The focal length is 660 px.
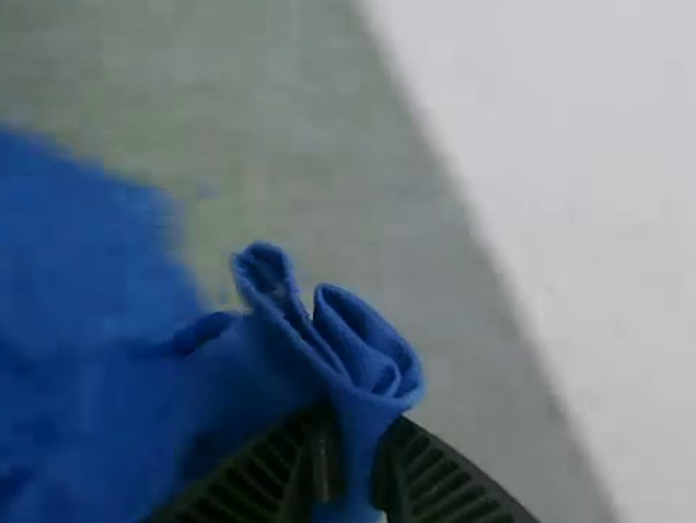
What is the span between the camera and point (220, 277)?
346 mm

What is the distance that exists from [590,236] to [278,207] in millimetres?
241

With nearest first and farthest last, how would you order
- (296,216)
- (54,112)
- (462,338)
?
(54,112)
(296,216)
(462,338)

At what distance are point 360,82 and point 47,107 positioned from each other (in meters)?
0.20

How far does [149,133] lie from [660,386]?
1.367 feet

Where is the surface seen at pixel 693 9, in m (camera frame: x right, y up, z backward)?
(0.200, 0.145, -0.381)

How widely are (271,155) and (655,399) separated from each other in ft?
1.18

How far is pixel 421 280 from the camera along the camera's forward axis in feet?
1.50

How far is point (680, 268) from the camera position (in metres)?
0.45

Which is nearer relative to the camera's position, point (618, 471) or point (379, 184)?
point (379, 184)

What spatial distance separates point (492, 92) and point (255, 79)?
0.18m

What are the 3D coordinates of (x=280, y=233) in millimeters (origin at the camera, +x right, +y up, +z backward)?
(-38, 16, -377)

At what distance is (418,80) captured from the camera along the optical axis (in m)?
0.48

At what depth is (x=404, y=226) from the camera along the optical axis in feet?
1.48

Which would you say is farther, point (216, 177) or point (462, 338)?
point (462, 338)

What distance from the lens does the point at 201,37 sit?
0.36 m

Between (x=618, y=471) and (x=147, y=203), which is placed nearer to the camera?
(x=147, y=203)

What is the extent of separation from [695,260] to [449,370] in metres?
0.18

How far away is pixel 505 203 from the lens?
1.664 ft

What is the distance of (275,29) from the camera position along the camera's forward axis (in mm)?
395

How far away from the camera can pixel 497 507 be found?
9.5cm

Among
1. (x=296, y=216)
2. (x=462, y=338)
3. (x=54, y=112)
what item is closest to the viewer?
(x=54, y=112)

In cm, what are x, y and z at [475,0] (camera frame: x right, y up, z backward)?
(8.5, 17.4, -44.8)
